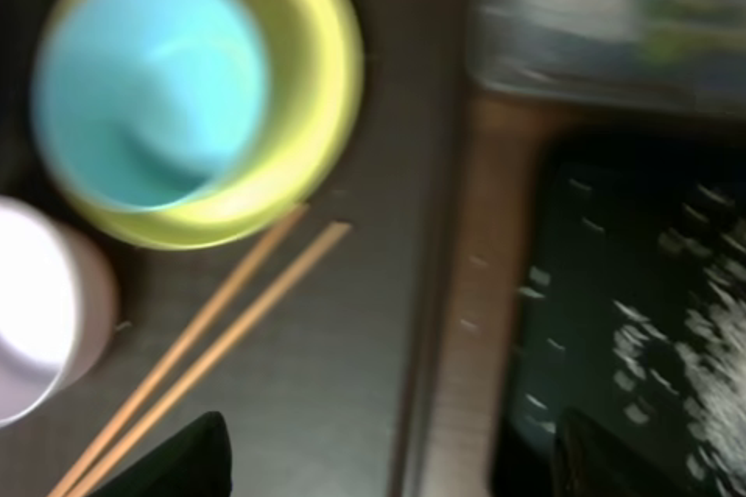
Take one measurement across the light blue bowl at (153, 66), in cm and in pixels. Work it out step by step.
True size ≈ 11.6 cm
Edge pixels: (33, 101), (267, 101)
Size in the image = 267 - 33 = 234 px
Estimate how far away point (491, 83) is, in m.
0.27
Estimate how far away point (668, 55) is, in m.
0.25
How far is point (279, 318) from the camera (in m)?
0.28
